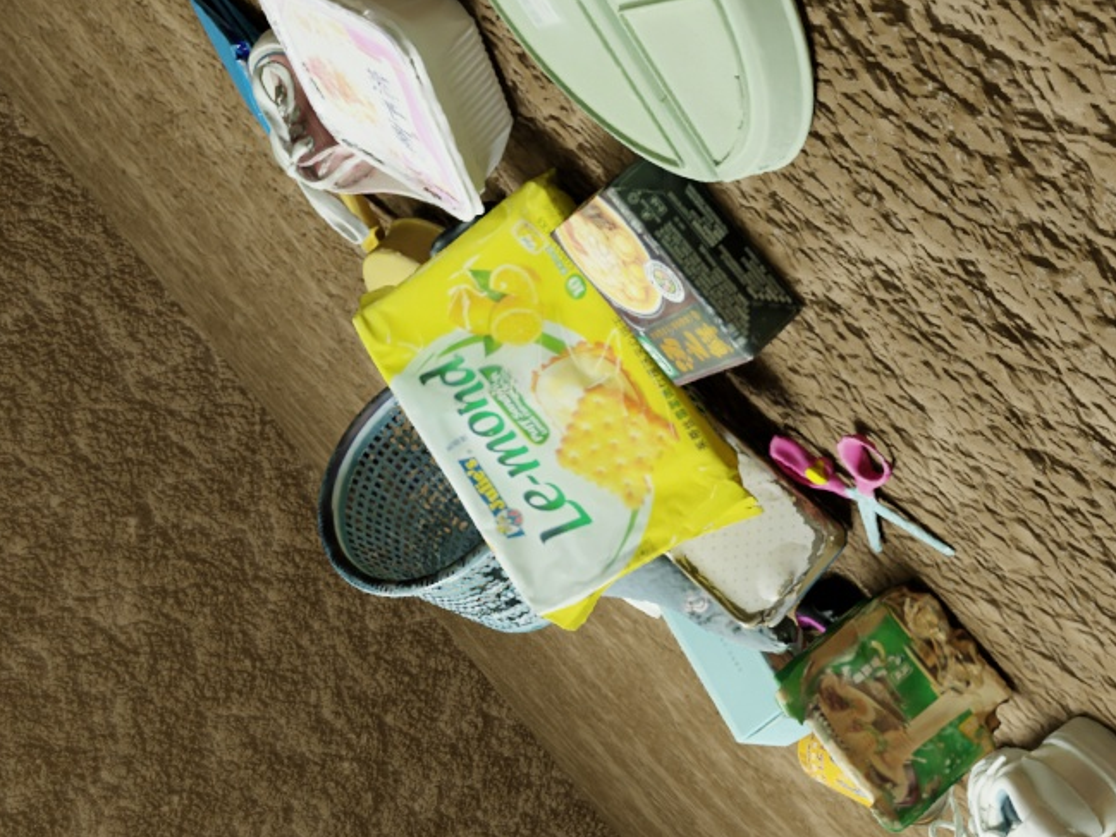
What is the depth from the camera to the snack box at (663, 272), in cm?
84.0
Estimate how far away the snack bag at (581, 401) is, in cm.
93.9
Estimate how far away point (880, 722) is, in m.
0.932
